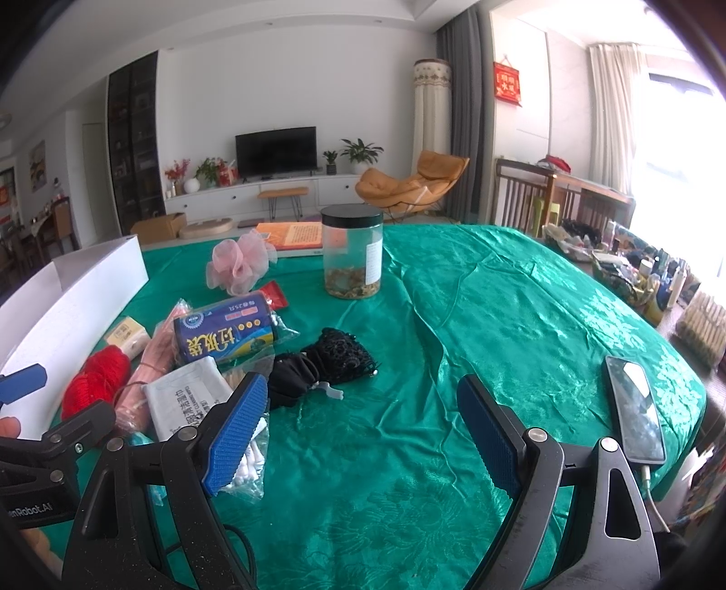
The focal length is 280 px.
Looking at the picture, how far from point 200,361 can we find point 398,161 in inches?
118.42

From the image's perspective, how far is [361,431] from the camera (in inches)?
8.13

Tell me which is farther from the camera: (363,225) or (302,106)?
(302,106)

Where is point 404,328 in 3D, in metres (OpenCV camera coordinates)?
(0.053, 0.033, 0.322)

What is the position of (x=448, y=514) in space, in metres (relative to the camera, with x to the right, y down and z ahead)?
(0.060, 0.144, 0.141)

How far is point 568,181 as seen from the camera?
1461 mm

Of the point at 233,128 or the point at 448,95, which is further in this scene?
the point at 233,128

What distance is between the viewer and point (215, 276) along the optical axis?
0.361 metres

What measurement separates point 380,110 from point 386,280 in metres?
2.821

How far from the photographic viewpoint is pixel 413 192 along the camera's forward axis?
1.793 meters

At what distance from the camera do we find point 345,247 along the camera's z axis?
0.346 m

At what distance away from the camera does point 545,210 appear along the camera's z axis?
162.2cm

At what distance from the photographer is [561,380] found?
0.234 m

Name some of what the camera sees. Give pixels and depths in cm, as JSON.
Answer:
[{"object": "cloth", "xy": [475, 317], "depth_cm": 33.9}]

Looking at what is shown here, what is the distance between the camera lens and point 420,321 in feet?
1.066

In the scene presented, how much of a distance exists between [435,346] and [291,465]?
0.185 m

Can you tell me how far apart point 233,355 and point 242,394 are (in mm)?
186

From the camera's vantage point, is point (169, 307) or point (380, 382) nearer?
point (380, 382)
